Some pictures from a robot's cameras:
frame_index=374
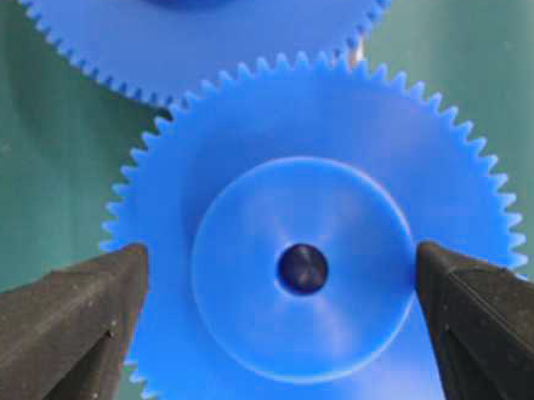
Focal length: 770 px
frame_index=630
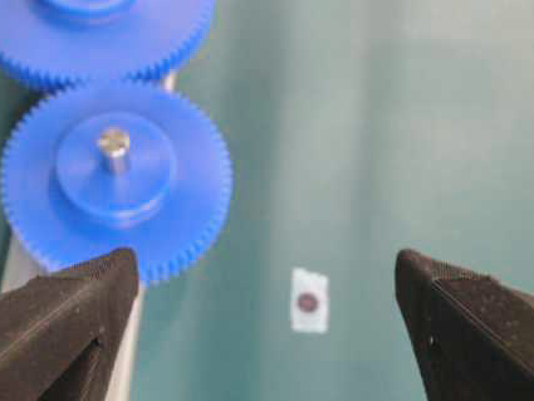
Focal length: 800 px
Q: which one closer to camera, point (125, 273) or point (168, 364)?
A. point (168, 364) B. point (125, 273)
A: B
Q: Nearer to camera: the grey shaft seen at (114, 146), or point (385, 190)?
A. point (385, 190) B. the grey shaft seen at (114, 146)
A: B
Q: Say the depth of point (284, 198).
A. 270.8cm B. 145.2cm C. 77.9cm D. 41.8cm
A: D
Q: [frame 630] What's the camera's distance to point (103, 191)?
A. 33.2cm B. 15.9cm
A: A
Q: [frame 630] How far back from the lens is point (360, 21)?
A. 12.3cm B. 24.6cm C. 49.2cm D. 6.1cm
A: C
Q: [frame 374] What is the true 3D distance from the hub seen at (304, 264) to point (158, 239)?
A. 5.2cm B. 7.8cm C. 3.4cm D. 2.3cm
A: C
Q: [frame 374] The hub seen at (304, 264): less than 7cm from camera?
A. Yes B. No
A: B
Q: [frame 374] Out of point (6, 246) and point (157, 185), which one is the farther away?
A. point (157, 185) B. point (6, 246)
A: B
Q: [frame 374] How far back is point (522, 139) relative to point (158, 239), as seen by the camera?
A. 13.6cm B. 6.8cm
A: B
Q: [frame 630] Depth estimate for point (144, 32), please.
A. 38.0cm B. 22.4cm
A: A
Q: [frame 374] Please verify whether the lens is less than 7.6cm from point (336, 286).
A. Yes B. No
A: B
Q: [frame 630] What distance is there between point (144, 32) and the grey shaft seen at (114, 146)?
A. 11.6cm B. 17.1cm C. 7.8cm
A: C
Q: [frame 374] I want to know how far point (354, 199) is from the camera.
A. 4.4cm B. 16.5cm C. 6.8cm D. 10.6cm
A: B
